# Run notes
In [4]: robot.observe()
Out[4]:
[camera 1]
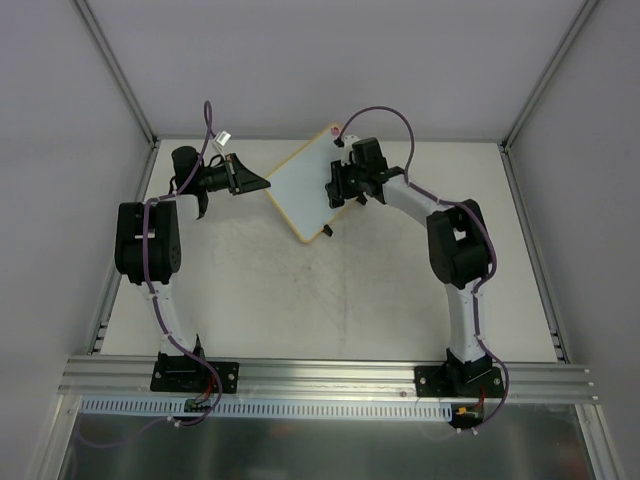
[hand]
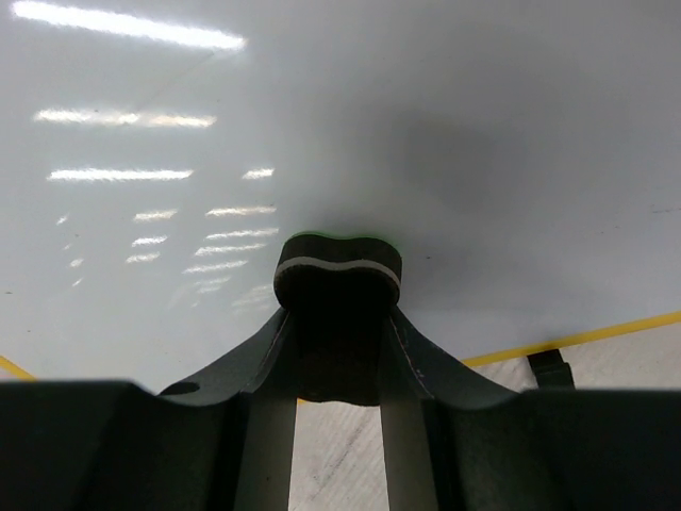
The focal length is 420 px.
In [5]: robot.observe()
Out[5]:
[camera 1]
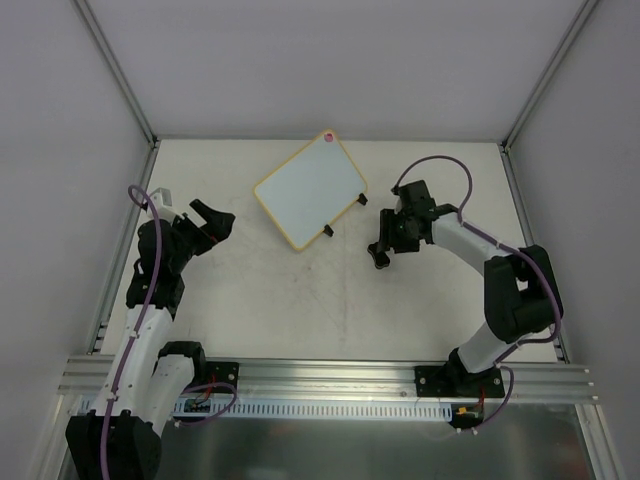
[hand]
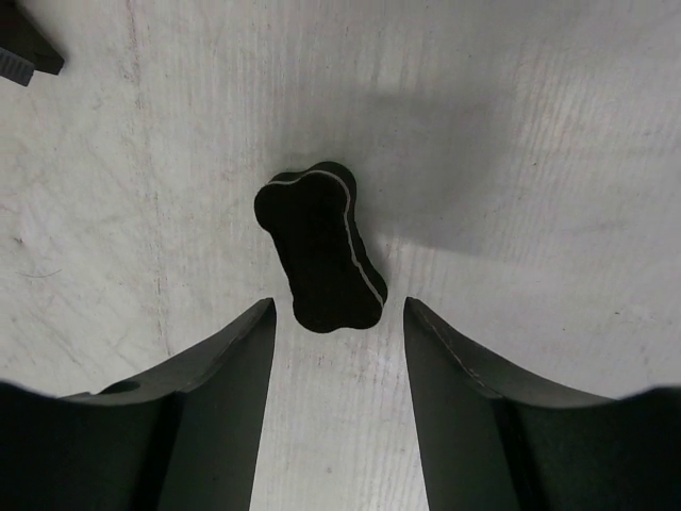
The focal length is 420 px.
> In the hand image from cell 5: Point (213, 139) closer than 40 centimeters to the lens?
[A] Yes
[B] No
[A] Yes
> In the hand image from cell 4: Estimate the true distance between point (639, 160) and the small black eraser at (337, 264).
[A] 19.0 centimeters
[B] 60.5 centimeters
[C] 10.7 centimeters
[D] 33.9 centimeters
[C] 10.7 centimeters
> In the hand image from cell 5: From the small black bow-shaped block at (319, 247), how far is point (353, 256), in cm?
1.4 centimeters
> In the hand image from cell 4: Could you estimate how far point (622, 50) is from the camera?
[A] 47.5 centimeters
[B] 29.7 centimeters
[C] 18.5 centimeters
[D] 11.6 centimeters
[D] 11.6 centimeters
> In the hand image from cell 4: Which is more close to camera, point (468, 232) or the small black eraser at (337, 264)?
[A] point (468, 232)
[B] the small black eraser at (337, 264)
[B] the small black eraser at (337, 264)
